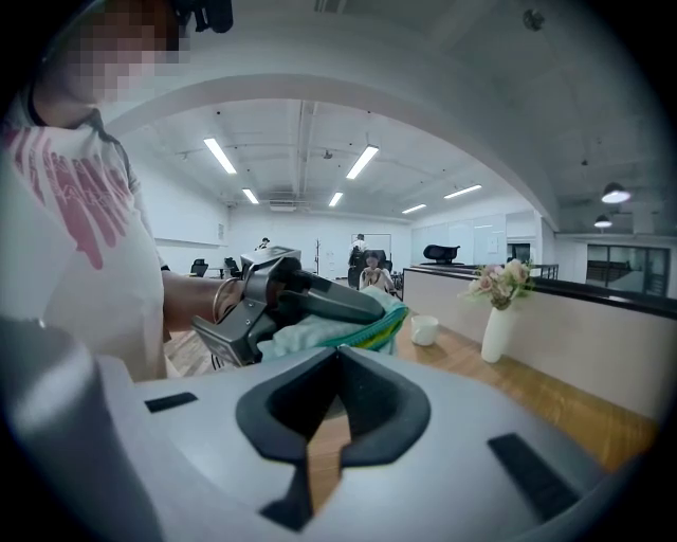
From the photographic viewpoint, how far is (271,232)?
5525mm

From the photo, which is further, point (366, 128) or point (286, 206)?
point (286, 206)

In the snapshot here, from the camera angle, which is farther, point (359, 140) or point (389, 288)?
point (359, 140)

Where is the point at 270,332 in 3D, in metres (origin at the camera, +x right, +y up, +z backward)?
(-0.060, -0.059, -0.131)

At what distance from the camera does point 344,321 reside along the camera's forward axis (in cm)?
15.1

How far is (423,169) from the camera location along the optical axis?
3515 millimetres

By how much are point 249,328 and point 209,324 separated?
40 mm

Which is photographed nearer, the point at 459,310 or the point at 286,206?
the point at 459,310

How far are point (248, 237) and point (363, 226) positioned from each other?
4321 mm

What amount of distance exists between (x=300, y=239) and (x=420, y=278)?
17.144ft

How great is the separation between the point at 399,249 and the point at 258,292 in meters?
6.075

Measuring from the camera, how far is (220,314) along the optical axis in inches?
5.88

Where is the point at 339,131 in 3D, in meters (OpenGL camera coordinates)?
(0.029, 2.588, -2.514)

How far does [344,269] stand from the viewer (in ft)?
18.682

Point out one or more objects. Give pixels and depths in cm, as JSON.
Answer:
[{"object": "pouch", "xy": [341, 331], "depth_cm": 14.0}]

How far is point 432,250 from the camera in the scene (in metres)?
1.282

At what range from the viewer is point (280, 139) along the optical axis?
2569mm

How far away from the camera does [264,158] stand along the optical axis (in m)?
3.184
